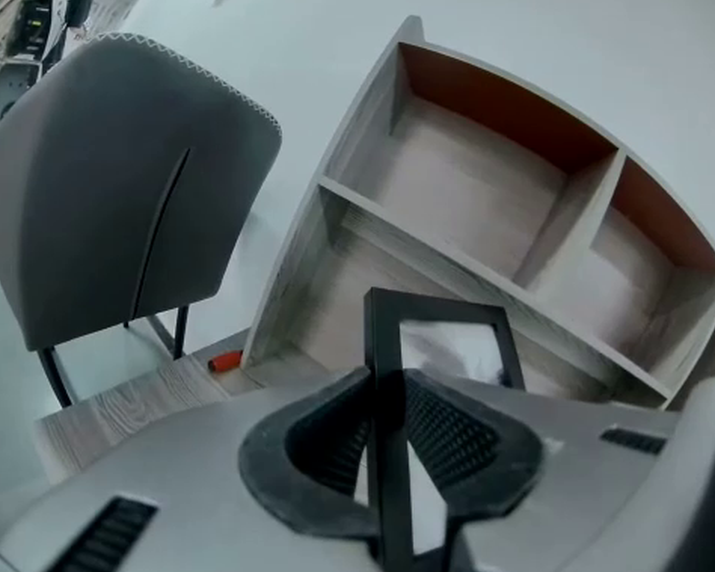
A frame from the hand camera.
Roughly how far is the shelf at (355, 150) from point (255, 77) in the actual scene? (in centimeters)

44.1 cm.

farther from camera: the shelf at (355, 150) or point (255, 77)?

Point (255, 77).

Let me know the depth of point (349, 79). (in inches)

13.5 in.

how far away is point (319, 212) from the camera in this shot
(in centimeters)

30.7 cm.

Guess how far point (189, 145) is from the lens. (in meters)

0.201 m.

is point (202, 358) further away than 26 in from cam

No.

